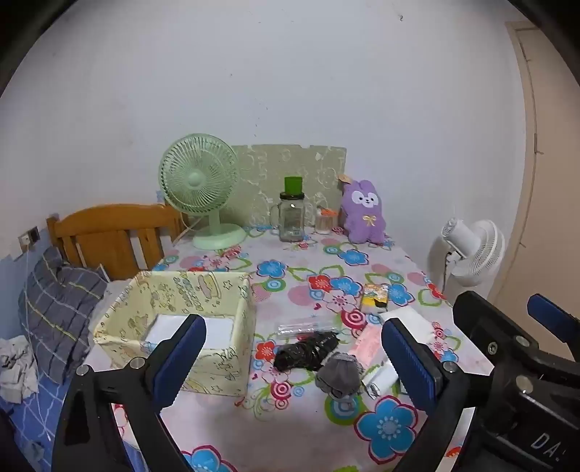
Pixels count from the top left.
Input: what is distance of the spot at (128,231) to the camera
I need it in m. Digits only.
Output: 0.743
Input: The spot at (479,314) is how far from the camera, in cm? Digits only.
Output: 7.1
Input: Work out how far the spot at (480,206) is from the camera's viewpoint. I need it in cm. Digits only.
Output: 77.2
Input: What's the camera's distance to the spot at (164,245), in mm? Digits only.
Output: 792
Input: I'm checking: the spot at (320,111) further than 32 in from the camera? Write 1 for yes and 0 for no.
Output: 0
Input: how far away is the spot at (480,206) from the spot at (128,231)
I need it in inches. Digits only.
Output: 62.5
